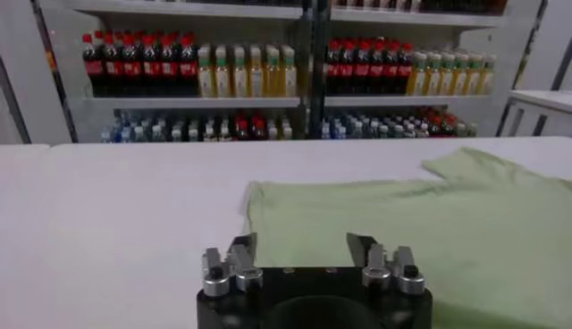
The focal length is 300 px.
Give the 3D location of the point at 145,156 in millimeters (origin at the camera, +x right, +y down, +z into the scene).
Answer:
(-260, -23, 542)

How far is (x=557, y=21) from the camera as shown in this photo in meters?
2.044

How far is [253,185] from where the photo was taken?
1.492 feet

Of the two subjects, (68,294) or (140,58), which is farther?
(140,58)

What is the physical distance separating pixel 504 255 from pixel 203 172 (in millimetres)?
434

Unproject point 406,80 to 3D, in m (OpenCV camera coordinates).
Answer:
(0.568, -0.422, 1.390)

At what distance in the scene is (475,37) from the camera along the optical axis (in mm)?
1565

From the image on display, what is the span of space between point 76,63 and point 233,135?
0.692 metres

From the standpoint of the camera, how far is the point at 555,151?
25.50 inches

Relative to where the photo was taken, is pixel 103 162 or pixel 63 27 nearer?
pixel 103 162

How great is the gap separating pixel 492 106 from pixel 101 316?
1779mm

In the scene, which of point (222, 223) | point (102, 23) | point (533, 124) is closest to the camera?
point (222, 223)

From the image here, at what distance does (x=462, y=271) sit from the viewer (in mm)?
317

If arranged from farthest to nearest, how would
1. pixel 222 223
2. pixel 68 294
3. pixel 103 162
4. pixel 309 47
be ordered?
pixel 309 47
pixel 103 162
pixel 222 223
pixel 68 294

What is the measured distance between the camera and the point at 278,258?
324 mm

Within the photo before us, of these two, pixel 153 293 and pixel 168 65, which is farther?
pixel 168 65

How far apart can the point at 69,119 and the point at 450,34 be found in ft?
6.310

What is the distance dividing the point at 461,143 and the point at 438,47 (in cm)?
124.1

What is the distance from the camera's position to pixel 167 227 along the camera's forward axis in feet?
1.203

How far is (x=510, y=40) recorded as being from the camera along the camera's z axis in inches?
53.92

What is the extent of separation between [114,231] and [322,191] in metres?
0.283

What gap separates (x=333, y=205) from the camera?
1.391 feet

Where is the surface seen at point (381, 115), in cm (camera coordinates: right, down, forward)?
(53.0, -29.9, 164.3)
